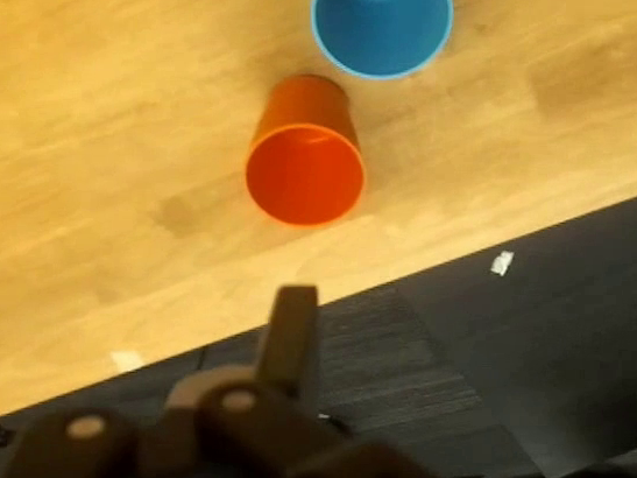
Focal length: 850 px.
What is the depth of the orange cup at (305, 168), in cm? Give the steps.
Physical span ≈ 9.9 cm
Endpoints: (305, 75), (305, 226)
Span in the image = 226 - 75 = 151 px
Depth = focal length · physical span / span in the image = 850 · 9.9 / 151 = 55.7 cm
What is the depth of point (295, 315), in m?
0.14
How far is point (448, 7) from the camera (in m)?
0.46
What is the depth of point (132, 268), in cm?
66.8
